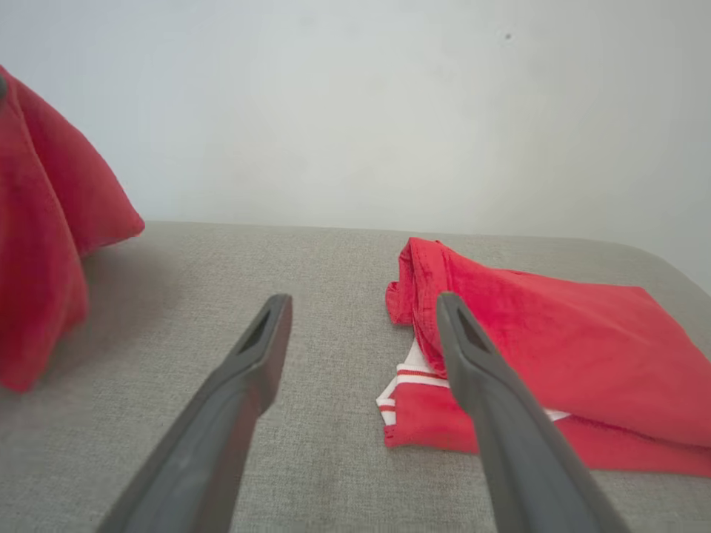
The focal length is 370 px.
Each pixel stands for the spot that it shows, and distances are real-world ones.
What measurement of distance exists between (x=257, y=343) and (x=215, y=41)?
0.51 metres

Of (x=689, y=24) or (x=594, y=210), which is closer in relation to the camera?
(x=689, y=24)

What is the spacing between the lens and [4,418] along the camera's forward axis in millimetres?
199

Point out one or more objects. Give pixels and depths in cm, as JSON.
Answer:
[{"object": "pale wall", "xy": [420, 111], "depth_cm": 48.6}]

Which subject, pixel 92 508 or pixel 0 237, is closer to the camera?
pixel 92 508

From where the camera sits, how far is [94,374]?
22.3 cm

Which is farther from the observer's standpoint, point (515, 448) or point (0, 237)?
point (0, 237)

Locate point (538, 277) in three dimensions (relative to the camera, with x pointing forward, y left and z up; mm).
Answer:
(265, -136, -9)

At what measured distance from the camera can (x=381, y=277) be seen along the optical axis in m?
0.31

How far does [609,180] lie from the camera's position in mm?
508

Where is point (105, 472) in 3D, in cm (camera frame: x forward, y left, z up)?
(17.7, 12.1, -10.0)

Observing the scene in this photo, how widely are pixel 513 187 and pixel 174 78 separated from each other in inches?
19.74

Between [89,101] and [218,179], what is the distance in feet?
0.67

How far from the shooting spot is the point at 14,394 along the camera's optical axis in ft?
0.69

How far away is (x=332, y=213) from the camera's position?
58.5 cm

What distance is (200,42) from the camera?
47.0 cm

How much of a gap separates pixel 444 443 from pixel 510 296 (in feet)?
0.32

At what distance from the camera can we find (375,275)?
318 millimetres
